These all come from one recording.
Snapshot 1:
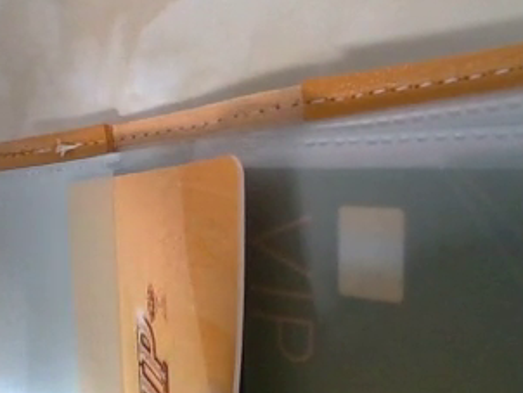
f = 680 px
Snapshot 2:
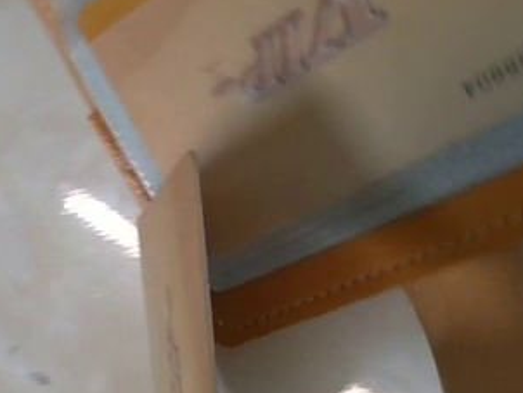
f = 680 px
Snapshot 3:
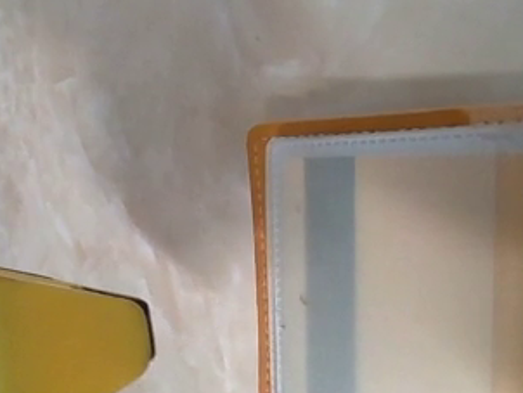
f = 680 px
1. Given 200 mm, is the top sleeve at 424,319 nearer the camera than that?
yes
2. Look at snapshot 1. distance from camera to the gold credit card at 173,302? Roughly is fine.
~98 mm
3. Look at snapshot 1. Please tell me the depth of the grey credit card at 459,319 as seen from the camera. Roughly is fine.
~83 mm
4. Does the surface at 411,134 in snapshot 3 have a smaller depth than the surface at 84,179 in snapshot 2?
yes
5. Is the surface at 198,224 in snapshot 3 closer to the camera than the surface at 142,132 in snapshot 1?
no
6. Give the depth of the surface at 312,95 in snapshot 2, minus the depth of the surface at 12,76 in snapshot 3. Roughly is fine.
-195 mm
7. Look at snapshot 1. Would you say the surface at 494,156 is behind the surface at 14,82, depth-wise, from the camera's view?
no
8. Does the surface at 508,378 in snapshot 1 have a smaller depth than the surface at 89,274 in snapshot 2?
yes
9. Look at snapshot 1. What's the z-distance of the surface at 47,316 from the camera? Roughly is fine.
~129 mm
